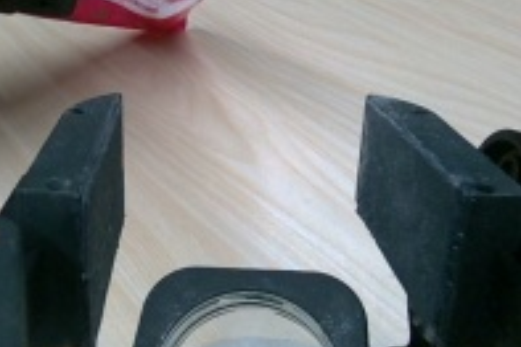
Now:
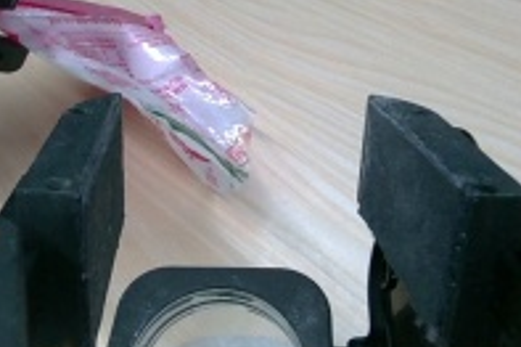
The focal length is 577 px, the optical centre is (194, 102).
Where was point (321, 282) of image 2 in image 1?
[352, 286]
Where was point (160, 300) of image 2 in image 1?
[186, 302]
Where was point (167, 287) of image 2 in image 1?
[195, 288]
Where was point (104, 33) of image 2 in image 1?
moved
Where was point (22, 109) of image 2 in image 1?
[38, 99]
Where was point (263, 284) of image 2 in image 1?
[294, 288]
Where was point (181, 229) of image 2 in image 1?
[200, 225]
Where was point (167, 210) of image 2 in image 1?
[187, 206]
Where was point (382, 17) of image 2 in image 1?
[407, 13]
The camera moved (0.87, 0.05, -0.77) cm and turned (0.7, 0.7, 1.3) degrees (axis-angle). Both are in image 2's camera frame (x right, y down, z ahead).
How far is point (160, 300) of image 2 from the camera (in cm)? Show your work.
Same point in image 1: (186, 302)
Lens distortion: small
Corrected for the turn = (186, 302) rotated by (-0.7, -0.7, -1.3) degrees = (184, 310)
Shift in x = 184 - 160 = 24 px
Pixels from centre = 184 - 194 = -10 px
Depth = (focal length * move right - pixels from centre * move ahead) / shift = (577 * 0.87 - (-10) * (-0.77)) / 24 = (501.99 - 7.7) / 24 = 494.29 / 24 = 20.6 cm
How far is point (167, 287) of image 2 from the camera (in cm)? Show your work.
Same point in image 1: (195, 288)
Lens distortion: small
Corrected for the turn = (195, 288) rotated by (-0.7, -0.7, -1.3) degrees = (192, 296)
Shift in x = 192 - 167 = 25 px
Pixels from centre = 192 - 194 = -2 px
Depth = (focal length * move right - pixels from centre * move ahead) / shift = (577 * 0.87 - (-2) * (-0.77)) / 25 = (501.99 - 1.54) / 25 = 500.45 / 25 = 20.0 cm
